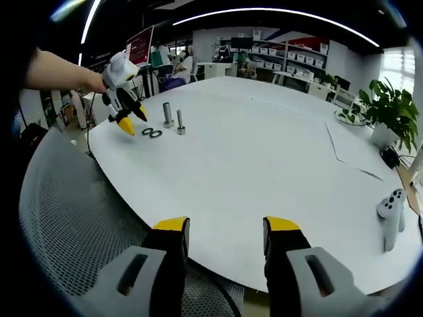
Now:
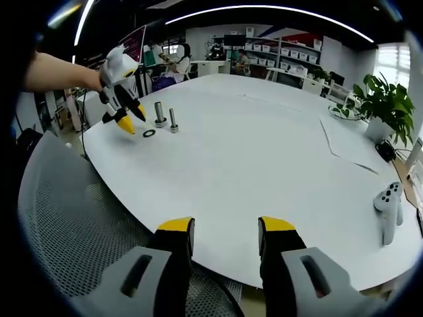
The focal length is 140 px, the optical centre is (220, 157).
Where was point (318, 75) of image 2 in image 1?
[325, 79]
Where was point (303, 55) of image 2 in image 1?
[309, 59]
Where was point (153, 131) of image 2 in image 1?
[160, 132]
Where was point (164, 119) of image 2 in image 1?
[172, 120]
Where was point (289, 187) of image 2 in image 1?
[293, 192]
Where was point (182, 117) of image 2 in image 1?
[188, 118]
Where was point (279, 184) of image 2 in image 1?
[284, 188]
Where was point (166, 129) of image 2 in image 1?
[173, 130]
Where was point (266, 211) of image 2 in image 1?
[270, 211]
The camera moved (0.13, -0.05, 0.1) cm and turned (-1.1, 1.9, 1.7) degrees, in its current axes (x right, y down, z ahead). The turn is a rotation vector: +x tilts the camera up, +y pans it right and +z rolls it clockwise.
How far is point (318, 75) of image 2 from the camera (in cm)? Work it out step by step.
Match in image 1: (325, 79)
Lens distortion: too large to triangulate
Depth by eye ≈ 218.5 cm
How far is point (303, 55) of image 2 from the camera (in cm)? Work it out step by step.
Match in image 1: (309, 59)
Lens distortion: too large to triangulate
Depth by eye ≈ 323.3 cm
